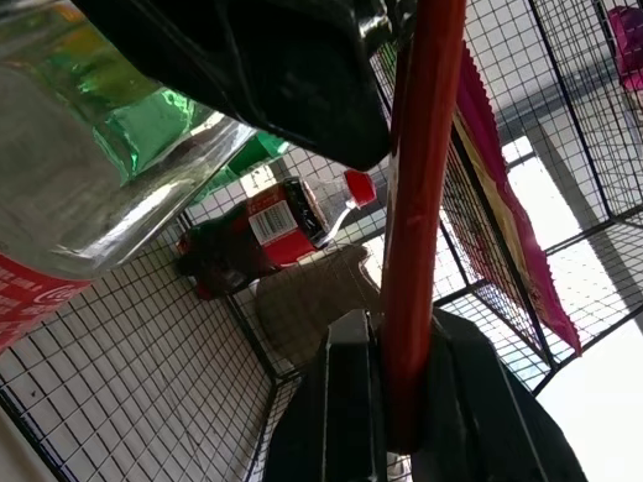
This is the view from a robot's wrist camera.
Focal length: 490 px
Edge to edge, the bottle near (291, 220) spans fifty-six millimetres.
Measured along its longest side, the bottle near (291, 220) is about one hundred fifty-three millimetres.
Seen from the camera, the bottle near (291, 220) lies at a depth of three hundred forty-one millimetres.
